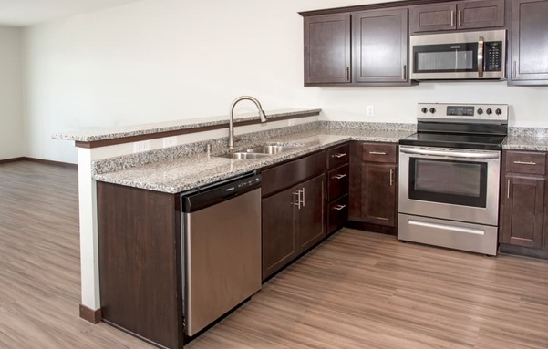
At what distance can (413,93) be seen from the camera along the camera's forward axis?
4.65 meters

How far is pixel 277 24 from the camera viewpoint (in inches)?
211

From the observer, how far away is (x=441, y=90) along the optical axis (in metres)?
4.50

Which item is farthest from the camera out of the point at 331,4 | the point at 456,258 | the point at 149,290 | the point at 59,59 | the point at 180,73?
the point at 59,59

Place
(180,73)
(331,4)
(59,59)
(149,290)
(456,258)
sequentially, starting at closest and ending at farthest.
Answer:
(149,290) → (456,258) → (331,4) → (180,73) → (59,59)

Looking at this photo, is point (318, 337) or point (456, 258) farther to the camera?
point (456, 258)

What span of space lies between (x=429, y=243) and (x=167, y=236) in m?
2.51

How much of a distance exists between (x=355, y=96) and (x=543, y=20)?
1819mm

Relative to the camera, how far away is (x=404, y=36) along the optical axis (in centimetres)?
428

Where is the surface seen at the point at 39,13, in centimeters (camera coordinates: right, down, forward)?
(-348, -240, 721)

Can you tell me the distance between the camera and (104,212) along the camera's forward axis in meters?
2.70

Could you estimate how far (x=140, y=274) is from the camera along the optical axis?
8.53 feet

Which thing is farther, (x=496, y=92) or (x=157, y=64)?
(x=157, y=64)

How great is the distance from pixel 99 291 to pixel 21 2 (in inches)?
201

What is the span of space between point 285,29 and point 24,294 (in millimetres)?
3618

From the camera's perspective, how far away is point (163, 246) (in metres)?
2.47

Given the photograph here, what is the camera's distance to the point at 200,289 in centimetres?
258

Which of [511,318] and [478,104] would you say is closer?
[511,318]

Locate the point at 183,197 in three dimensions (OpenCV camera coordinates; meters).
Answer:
(-0.45, 0.11, 2.44)

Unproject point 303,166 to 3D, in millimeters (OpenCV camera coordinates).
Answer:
(221, -62, 3677)

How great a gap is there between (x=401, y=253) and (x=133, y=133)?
7.72 ft

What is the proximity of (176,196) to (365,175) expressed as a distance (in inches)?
95.7

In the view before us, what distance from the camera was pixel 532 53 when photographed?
3.79 meters
